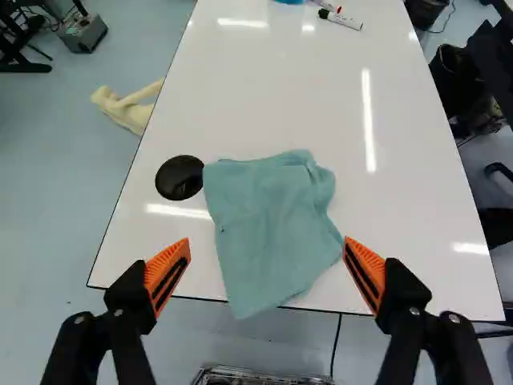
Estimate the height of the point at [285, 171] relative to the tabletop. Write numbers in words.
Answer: Four centimetres
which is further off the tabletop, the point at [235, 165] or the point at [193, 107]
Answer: The point at [235, 165]
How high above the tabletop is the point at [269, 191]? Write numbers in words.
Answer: Four centimetres
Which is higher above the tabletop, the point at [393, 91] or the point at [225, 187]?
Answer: The point at [225, 187]
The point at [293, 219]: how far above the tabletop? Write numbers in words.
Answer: Four centimetres
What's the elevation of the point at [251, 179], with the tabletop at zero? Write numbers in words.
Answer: Three centimetres
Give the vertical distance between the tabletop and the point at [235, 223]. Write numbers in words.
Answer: Three centimetres
